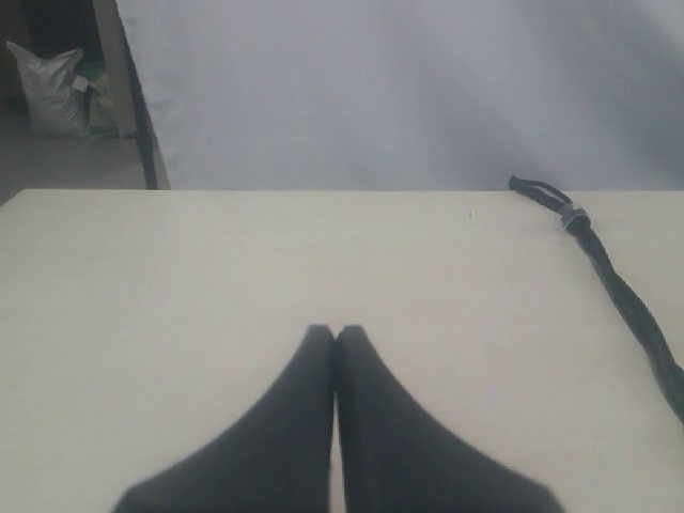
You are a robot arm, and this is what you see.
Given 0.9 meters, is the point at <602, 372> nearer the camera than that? yep
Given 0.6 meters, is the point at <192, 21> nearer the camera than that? nope
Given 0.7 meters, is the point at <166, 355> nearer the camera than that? yep
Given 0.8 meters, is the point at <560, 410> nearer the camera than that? yep
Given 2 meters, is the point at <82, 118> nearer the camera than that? nope
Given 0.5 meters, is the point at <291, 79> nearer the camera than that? nope
